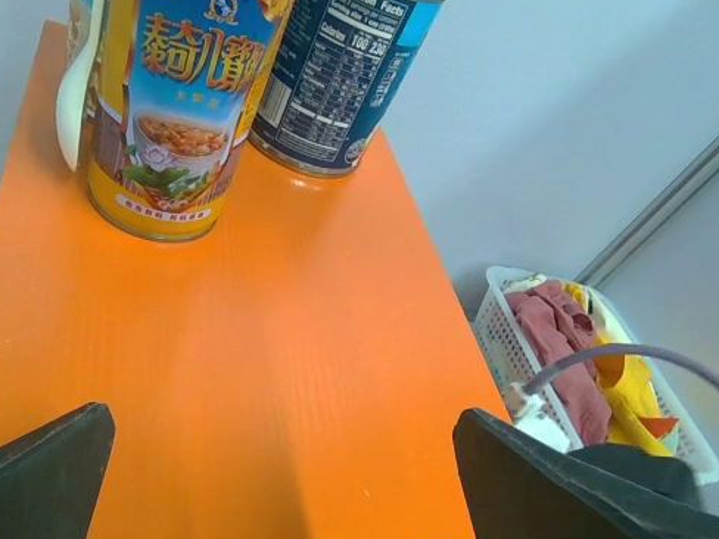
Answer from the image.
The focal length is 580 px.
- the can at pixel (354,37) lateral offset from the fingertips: 36mm to the right
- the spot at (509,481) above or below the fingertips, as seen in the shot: below
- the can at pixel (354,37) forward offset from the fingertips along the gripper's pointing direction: 219mm
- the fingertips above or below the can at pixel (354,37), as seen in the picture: below
